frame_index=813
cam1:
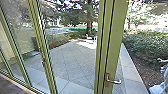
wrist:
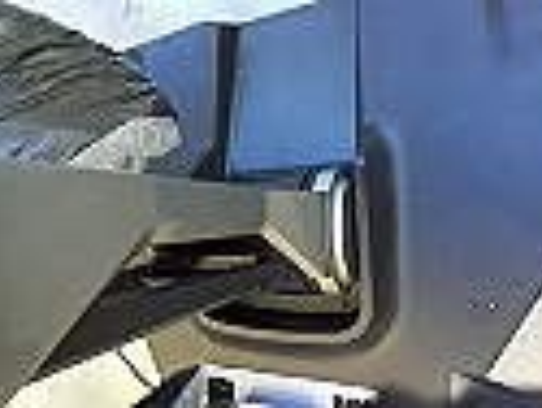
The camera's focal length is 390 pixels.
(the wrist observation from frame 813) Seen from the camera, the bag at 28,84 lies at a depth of 24.2 centimetres.
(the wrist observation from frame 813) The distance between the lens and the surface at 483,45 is 36.8 centimetres.
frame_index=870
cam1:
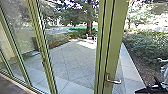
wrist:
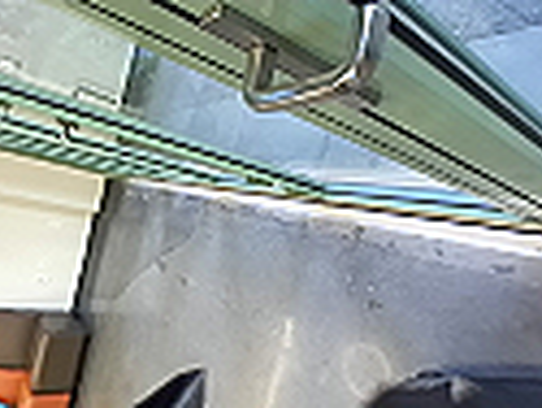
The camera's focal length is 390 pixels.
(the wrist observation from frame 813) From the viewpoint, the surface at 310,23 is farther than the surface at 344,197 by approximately 10.7 centimetres.
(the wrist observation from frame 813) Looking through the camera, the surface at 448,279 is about 36.1 centimetres away.
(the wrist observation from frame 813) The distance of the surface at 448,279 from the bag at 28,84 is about 36.6 centimetres.
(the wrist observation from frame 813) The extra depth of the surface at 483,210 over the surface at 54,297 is 22.5 centimetres.
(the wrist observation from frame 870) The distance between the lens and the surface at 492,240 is 115.4 centimetres.
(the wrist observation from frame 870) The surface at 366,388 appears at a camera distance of 136.1 centimetres.
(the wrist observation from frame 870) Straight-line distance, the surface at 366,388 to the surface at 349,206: 68.4 centimetres.
